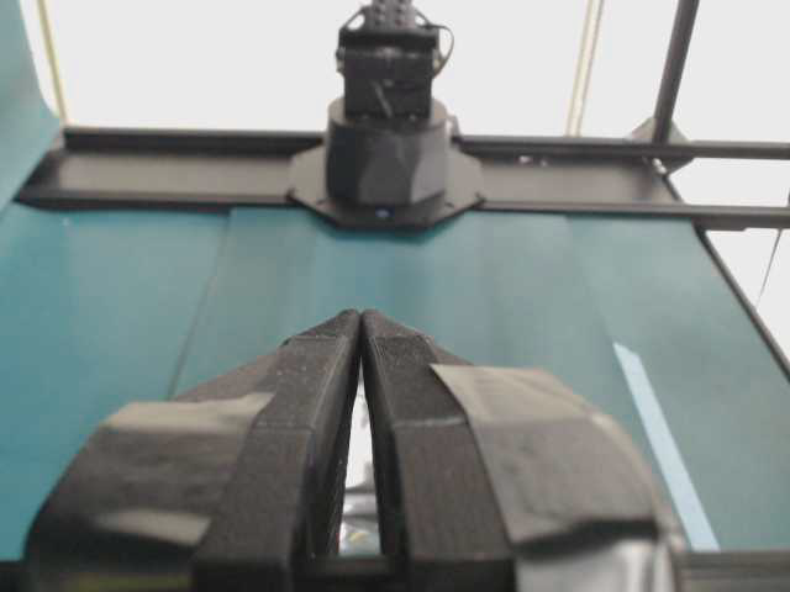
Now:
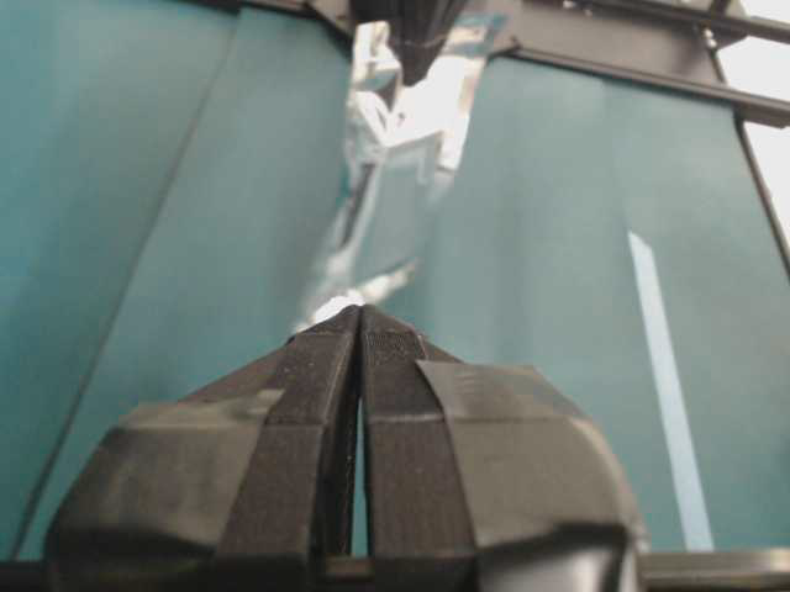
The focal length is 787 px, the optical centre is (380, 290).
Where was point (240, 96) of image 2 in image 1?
[237, 281]
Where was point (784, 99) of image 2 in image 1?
[738, 205]
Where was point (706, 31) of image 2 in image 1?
[655, 160]
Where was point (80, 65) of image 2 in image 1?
[91, 277]
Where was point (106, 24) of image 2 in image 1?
[112, 239]
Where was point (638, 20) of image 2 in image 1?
[591, 162]
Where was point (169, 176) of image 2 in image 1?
[179, 359]
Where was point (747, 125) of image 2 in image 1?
[709, 233]
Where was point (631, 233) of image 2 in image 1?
[616, 344]
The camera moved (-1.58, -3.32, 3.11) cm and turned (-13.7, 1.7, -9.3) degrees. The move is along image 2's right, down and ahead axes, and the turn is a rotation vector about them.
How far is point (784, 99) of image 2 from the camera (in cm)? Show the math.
Same point in image 1: (738, 205)
Lens distortion: small
With the camera's turn undone = (738, 205) rotated by (13.7, -1.7, 9.3) degrees = (751, 70)
Parallax in x = 751 - 784 = -33 px
Pixels from centre = 751 - 380 = 371 px
Depth = (focal length * move right - pixels from centre * move ahead) / parallax = (787 * (-1.58) - 371 * 3.11) / (-33) = (-1243.46 - 1153.81) / (-33) = -2397.27 / (-33) = 72.6 cm
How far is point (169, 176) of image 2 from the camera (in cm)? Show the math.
Same point in image 1: (179, 359)
Lens distortion: small
With the camera's turn undone = (179, 359) rotated by (13.7, -1.7, 9.3) degrees = (158, 134)
Parallax in y = 134 - 176 = -42 px
Pixels from centre = 134 - 290 = -156 px
Depth = (focal length * move down - pixels from centre * move ahead) / parallax = (787 * (-3.32) - (-156) * 3.11) / (-42) = (-2612.84 - (-485.16)) / (-42) = -2127.68 / (-42) = 50.7 cm
